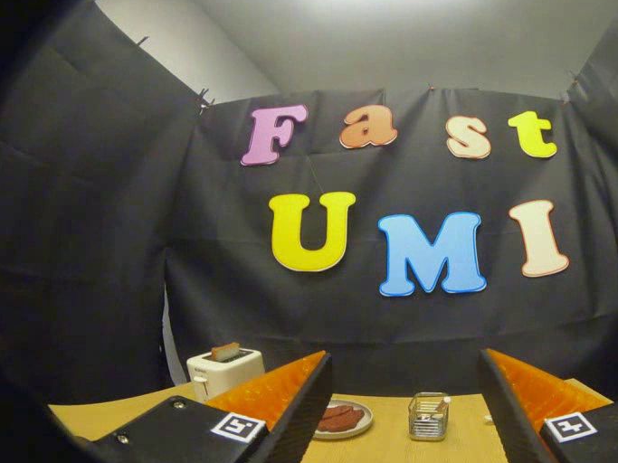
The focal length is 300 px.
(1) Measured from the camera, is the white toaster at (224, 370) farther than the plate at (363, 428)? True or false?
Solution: True.
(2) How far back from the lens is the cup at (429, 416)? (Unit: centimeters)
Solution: 43.0cm or so.
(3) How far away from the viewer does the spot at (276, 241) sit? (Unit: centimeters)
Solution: I'd estimate 104.6cm.
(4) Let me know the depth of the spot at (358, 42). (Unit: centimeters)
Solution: Its depth is about 213.0cm.
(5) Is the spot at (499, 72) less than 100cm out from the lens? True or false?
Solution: False.
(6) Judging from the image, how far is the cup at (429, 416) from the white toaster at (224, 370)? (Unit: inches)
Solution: The distance is about 18.0in.
